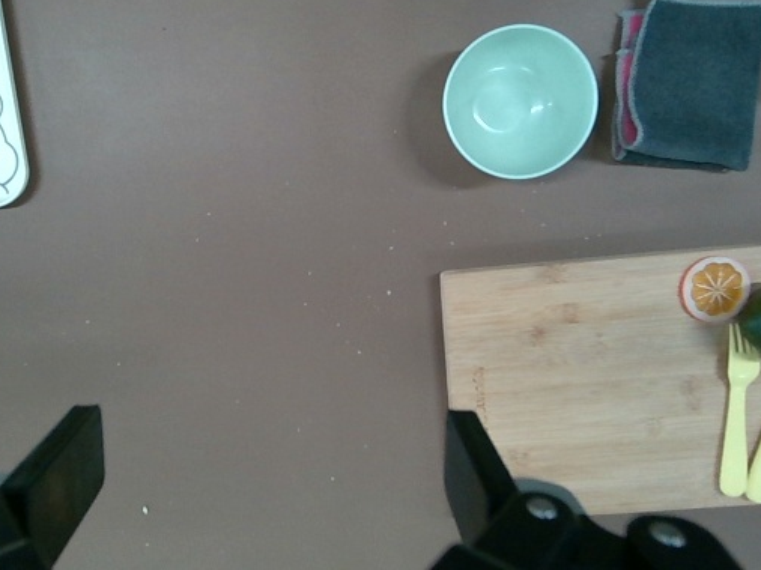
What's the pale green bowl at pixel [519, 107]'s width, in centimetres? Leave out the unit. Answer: 11.7
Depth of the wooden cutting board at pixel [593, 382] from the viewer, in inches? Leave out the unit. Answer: 20.4
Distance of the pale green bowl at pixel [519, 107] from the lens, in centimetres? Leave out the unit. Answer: 49.6
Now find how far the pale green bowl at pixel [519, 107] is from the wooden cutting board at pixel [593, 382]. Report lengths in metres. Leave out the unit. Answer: 0.255
